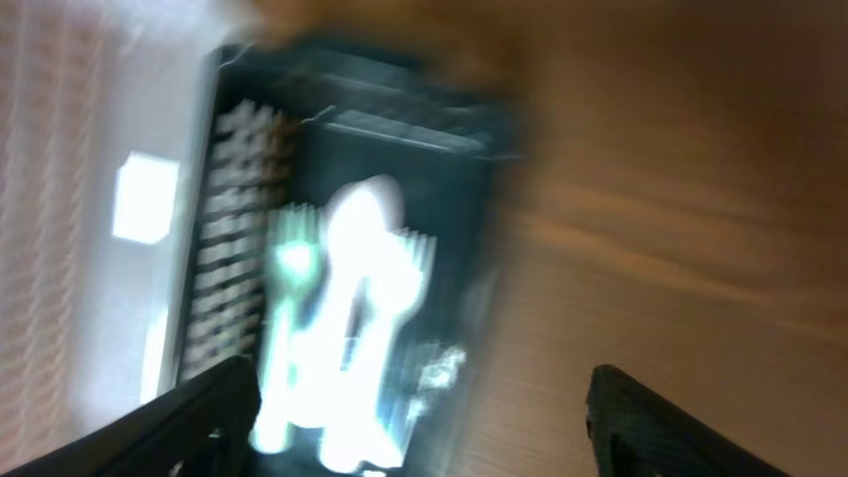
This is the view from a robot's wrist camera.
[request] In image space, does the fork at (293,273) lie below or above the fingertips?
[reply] above
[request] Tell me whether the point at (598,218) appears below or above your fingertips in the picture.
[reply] above
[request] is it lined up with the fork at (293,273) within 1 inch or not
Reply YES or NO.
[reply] NO
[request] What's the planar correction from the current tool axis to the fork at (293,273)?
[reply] left: 7.4 cm / down: 5.2 cm
